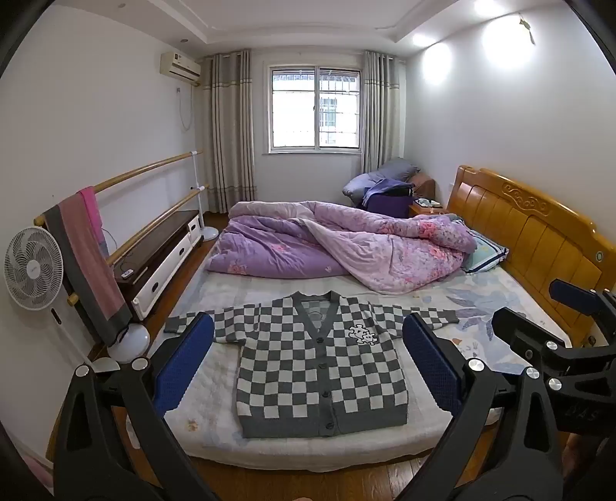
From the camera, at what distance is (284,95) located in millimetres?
2846

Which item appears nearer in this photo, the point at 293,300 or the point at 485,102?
the point at 293,300

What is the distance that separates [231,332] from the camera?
84.8 cm

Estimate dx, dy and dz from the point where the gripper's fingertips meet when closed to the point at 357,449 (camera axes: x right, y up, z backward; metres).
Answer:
(0.135, -0.519, -0.347)

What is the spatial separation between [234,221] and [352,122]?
2484 mm

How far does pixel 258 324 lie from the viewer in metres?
0.912

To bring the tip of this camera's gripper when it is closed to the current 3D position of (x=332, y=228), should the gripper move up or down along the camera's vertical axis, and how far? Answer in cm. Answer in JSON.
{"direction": "up", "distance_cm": 19.1}

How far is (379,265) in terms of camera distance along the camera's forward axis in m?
1.231

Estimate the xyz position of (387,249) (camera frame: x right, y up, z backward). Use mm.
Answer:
(438, 8, -1279)

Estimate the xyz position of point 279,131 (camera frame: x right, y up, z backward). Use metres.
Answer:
(-0.424, 1.707, -3.103)

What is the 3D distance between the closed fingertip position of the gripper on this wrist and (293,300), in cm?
97.1

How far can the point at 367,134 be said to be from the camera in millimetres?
2982

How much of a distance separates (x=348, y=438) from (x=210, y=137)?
11.392 ft

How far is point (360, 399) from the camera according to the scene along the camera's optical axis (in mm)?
618

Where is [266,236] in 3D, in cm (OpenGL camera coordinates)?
(-26.3, 8.6, -146.7)

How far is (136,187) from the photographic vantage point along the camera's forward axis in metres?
1.687

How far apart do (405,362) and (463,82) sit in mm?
2437

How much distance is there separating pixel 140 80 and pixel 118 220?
4.401 ft

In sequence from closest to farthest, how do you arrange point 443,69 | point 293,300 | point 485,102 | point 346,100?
point 293,300, point 485,102, point 443,69, point 346,100

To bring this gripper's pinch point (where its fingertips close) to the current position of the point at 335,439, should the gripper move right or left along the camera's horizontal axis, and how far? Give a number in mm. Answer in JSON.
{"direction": "right", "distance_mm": 75}

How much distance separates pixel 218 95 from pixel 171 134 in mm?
905

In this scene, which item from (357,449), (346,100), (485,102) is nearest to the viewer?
(357,449)

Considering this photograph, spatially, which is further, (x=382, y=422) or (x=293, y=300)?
(x=293, y=300)

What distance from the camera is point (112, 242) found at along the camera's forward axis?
52.47 inches

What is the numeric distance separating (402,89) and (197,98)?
2.944 metres

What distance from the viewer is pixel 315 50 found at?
7.953 ft

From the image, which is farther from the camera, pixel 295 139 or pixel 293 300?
pixel 295 139
